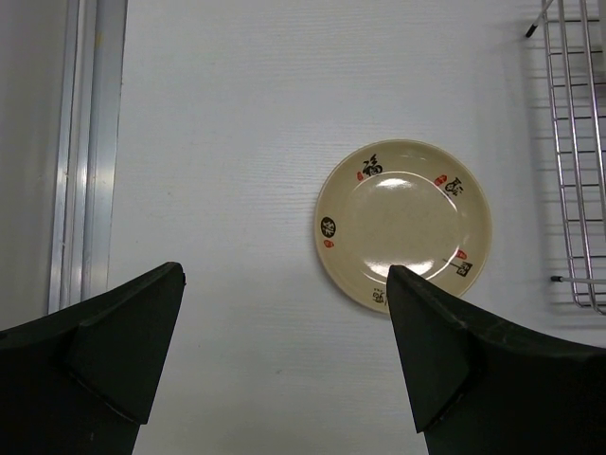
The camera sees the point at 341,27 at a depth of 359 mm.
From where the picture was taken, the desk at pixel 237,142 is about 347 mm away.
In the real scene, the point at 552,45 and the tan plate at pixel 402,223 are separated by 230 mm, point to point.
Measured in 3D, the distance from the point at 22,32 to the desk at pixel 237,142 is 231 mm.
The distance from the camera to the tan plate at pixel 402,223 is 331 mm.
